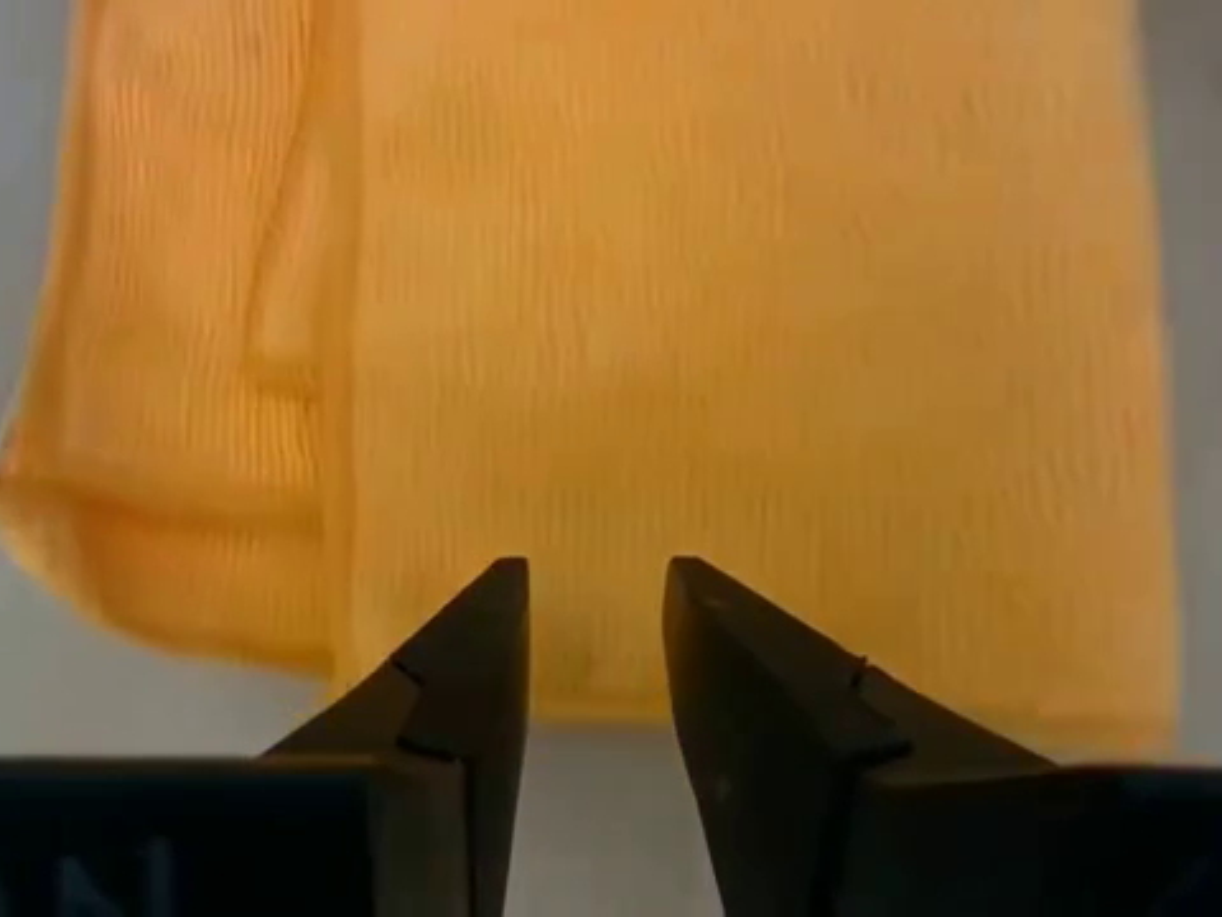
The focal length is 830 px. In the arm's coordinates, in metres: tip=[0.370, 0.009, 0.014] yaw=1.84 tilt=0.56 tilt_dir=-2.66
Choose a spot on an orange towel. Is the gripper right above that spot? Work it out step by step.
Orange towel: pixel (607, 284)
Going straight down, the gripper lands at: (594, 612)
Gap right in the picture ≈ 0.003 m
Gap up in the picture ≈ 0.048 m
Picture right, in the arm's axes = (cos(yaw), sin(yaw)) = (cos(1.84), sin(1.84)) = (-0.266, 0.964)
Picture up, in the arm's axes = (-sin(yaw), cos(yaw)) = (-0.964, -0.266)
Move = gap right × picture right + gap up × picture up = 0.003 × (-0.266, 0.964) + 0.048 × (-0.964, -0.266) = (-0.047, -0.010) m
Target = tip + move = (0.370, 0.009) + (-0.047, -0.010) = (0.323, -0.001) m
Length of the move = √((-0.047)² + (-0.010)²) = 0.048 m
Lined up (within 0.02 m)? 0.048 ≥ 0.02, so no
